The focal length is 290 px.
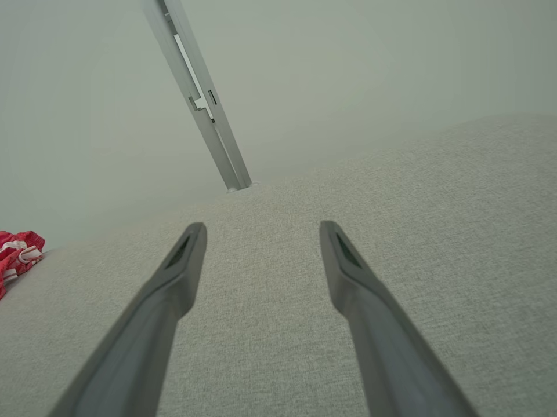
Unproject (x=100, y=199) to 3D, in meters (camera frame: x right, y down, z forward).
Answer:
(-0.534, -0.027, 0.811)

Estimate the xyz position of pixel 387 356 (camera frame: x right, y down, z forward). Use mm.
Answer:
(24, 33, 65)

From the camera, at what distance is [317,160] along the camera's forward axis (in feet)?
2.500

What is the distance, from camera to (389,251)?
26.2cm

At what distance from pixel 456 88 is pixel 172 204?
78.2 centimetres

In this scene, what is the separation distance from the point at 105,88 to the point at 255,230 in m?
0.591

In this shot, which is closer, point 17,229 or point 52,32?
point 52,32

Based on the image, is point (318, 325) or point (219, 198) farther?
point (219, 198)

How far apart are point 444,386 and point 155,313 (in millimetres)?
64

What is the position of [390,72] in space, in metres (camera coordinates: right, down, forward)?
(0.249, -0.305, 0.656)

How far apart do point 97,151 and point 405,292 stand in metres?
0.810

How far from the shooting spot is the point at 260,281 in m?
0.272

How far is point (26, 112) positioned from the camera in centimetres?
67.0

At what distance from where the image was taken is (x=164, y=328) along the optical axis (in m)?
0.068

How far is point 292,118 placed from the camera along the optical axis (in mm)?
703

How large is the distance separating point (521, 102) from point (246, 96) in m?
0.648

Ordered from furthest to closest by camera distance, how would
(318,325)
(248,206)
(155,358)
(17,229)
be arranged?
(17,229) → (248,206) → (318,325) → (155,358)

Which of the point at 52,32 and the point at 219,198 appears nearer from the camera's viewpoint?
the point at 219,198

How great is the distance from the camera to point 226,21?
58.9cm

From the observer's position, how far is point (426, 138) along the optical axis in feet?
1.454

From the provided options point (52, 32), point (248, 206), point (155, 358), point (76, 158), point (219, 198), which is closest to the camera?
point (155, 358)

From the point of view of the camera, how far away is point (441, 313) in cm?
20.4

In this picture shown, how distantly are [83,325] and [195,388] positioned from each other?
0.571 feet
